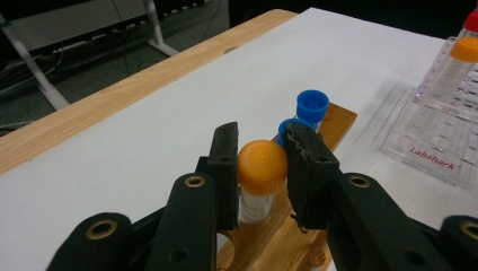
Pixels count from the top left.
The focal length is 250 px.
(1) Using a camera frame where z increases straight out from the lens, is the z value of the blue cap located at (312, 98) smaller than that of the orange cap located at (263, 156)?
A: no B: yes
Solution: A
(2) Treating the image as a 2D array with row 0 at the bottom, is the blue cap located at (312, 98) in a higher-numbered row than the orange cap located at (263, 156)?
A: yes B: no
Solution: A
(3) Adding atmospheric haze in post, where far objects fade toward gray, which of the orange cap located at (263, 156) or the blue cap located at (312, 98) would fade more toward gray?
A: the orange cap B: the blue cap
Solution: B
